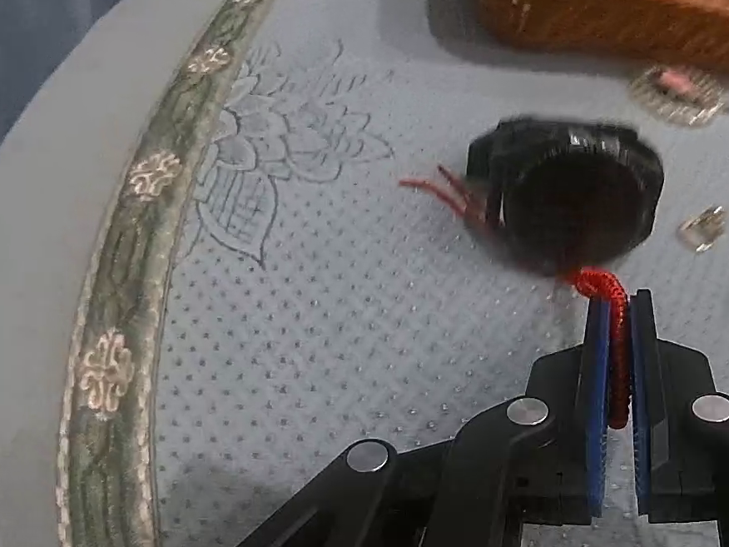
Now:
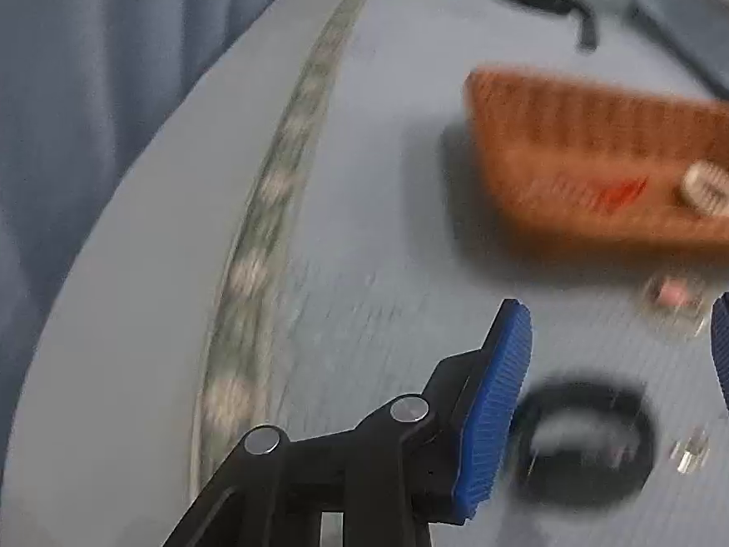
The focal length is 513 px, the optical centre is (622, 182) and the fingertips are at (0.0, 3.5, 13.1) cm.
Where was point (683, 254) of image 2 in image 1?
[685, 50]
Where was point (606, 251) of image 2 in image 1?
[599, 38]
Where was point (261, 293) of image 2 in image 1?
[217, 73]
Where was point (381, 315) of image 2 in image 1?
[344, 82]
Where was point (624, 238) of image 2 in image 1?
out of view
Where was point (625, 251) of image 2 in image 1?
[620, 40]
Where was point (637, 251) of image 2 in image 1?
[634, 42]
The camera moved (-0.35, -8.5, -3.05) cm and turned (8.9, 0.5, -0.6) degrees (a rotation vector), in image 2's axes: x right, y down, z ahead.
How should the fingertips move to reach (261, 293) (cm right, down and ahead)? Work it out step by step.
In image 1: (217, 73)
Lens distortion: too large to triangulate
Depth by eye ≈ 22.0 cm
Right of the camera ≈ -19.4 cm
Down from the camera ≈ 5.9 cm
Offset = (right, down, depth) - fingertips = (-19.4, 5.9, 22.0) - (0.0, 3.5, 13.1) = (-19.4, 2.4, 8.9) cm
Is that point where the fingertips would close? no
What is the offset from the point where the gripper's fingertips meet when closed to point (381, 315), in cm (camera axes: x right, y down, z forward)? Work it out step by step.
In image 1: (344, 82)
Lens distortion: too large to triangulate
Depth by eye ≈ 24.3 cm
Right of the camera ≈ -12.8 cm
Down from the camera ≈ 7.0 cm
Offset = (right, down, depth) - fingertips = (-12.8, 7.0, 24.3) - (0.0, 3.5, 13.1) = (-12.8, 3.5, 11.2) cm
Is that point where the fingertips would close? no
